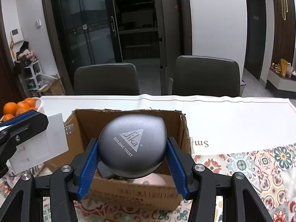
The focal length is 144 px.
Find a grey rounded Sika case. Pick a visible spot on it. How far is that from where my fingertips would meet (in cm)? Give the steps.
Where the fingertips would meet: pixel (133, 142), depth ~ 12.9 cm
Grey rounded Sika case: pixel (132, 143), depth ~ 9.8 cm
Forward = object depth - fingertip depth = 9.8 - 12.9 = -3.1 cm
Right of the fingertips ~ -0.1 cm
Down from the fingertips ~ -0.9 cm
Total distance = sqrt(forward**2 + right**2 + down**2) = sqrt((-3.1)**2 + (-0.1)**2 + (-0.9)**2) = 3.2 cm
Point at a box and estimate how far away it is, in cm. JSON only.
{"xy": [129, 193], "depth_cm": 17.4}
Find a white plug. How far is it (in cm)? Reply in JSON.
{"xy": [46, 141], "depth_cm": 13.1}
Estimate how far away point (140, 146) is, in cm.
9.7
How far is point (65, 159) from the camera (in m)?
0.25
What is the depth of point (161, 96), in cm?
58.1
